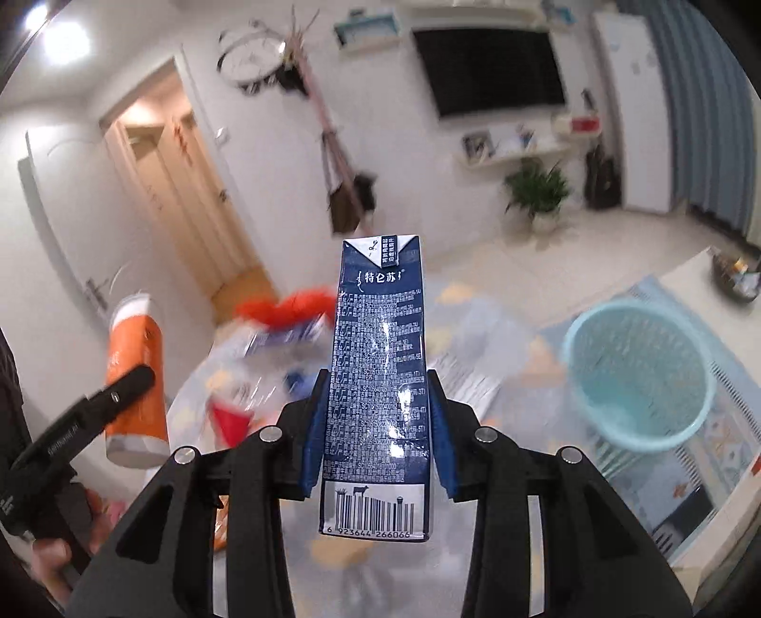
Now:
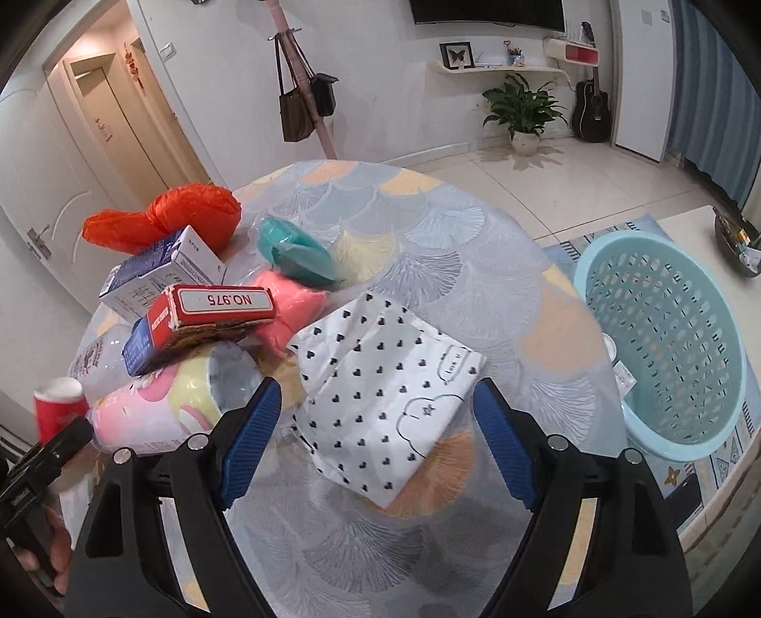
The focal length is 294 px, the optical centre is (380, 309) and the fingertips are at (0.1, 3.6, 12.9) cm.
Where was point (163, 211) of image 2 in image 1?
[306, 306]
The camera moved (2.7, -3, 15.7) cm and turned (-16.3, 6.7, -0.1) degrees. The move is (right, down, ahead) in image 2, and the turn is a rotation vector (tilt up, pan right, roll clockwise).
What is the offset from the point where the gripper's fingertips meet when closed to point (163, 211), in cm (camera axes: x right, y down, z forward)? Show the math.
In image 1: (306, 306)
Lens distortion: too large to triangulate
Depth ≈ 16.9 cm
Right of the camera ≈ -16.5 cm
Down from the camera ≈ -7.5 cm
Offset = (right, down, depth) − fingertips = (-16.5, -7.5, 16.9) − (0.1, 3.6, 12.9) = (-16.6, -11.1, 4.0) cm
Is that point where the fingertips would close? no
